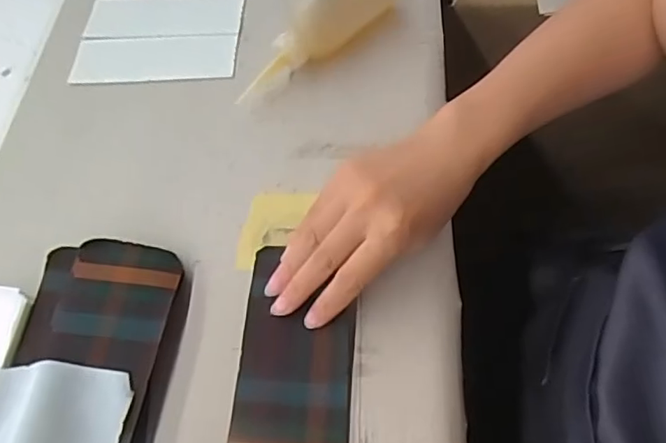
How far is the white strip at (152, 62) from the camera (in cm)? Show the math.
Edges: (73, 62), (236, 56)
Real size: about 14.8 cm
Size in pixels = sqrt((236 - 73)^2 + (62 - 56)^2) = 163 px
Focal length: about 540 px
Depth = focal length * real size / size in pixels = 540 * 14.8 / 163 = 49.0 cm
